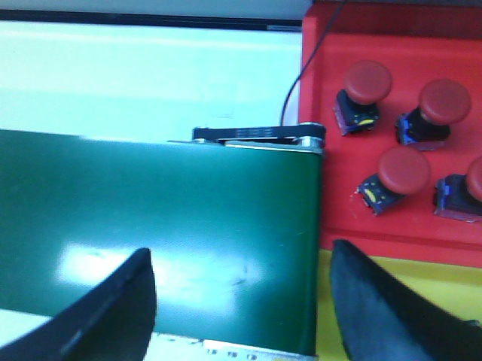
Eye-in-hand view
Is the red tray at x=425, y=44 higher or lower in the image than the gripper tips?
The red tray at x=425, y=44 is higher in the image.
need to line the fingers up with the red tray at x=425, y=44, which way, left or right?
I'd say right.
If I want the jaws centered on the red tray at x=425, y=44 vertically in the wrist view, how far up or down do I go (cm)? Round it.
Nudge it 6 cm up.
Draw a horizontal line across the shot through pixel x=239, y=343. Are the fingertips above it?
Yes.
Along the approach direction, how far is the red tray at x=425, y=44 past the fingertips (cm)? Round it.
The red tray at x=425, y=44: 32 cm.
